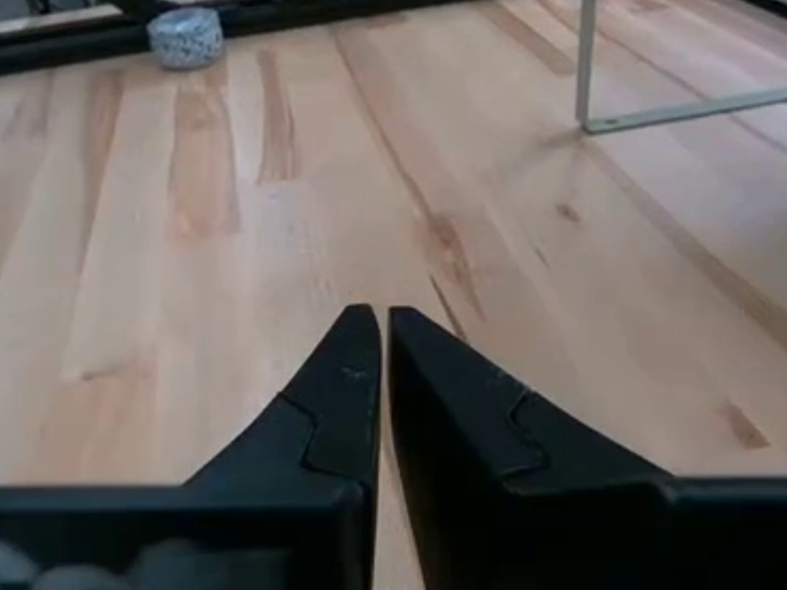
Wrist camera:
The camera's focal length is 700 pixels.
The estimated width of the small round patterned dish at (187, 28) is 6 centimetres.
